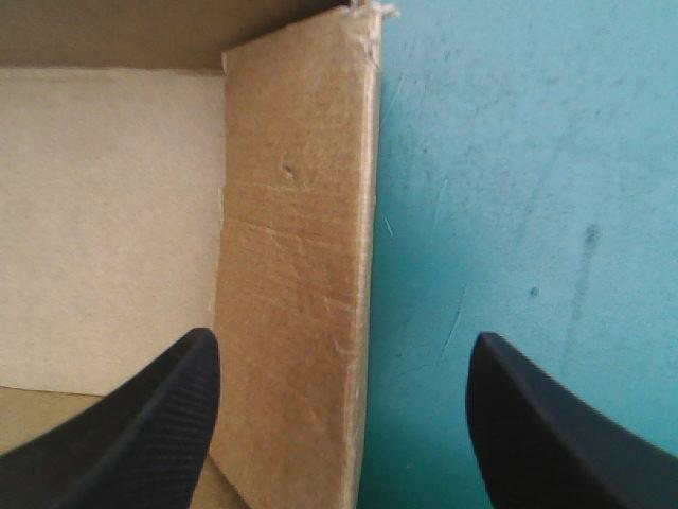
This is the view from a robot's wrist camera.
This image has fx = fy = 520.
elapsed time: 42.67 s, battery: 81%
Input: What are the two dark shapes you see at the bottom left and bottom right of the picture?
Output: They look like the black fingers of my gripper.
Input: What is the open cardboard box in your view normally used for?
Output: It is normally used for holding, storing or shipping things.
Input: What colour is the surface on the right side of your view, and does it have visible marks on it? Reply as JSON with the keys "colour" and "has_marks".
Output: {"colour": "teal", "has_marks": true}
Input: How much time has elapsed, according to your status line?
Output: The elapsed time is 42.67 s.
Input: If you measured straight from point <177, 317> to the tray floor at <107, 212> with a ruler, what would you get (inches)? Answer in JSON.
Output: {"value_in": 2.7}
